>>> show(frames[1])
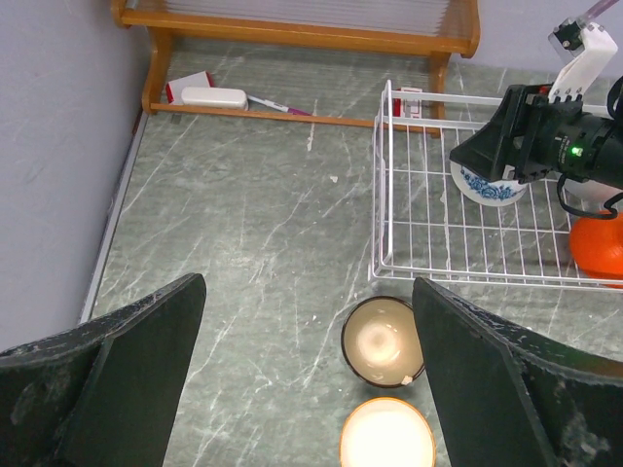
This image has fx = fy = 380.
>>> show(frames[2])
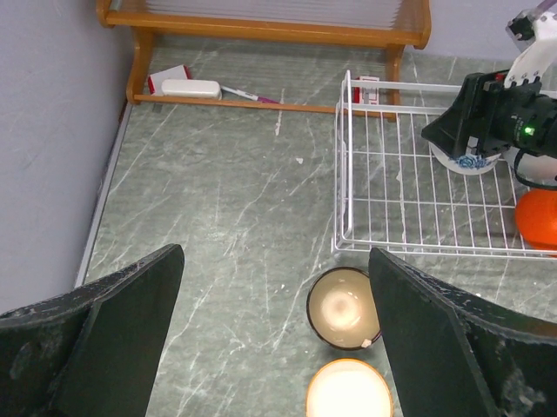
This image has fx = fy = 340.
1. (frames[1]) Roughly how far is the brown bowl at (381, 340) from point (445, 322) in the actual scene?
0.438 m
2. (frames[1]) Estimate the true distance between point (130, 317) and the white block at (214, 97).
0.580 m
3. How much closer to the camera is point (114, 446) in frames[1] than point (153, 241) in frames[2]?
0.463 m
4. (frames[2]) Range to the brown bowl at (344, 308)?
0.515 m
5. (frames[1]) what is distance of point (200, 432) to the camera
0.484 m
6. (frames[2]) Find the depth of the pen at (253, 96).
0.643 m
